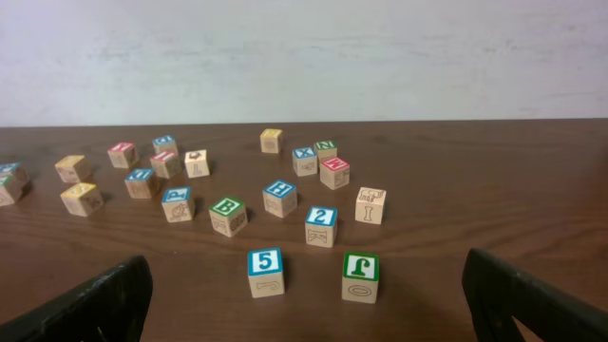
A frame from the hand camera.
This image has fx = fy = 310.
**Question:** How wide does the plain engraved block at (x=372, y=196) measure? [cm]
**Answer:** About 3.0 cm, judging by the image.

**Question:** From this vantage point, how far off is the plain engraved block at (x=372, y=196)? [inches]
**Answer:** Somewhere near 13.8 in.

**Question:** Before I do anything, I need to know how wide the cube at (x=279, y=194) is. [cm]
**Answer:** Something like 4.0 cm.

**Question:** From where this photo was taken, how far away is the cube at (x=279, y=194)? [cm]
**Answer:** It's roughly 36.1 cm from the lens.

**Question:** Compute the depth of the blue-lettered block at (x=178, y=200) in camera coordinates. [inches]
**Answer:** That's 14.1 in.

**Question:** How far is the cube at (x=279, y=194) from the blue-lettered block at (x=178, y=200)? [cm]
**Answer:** That's roughly 11.9 cm.

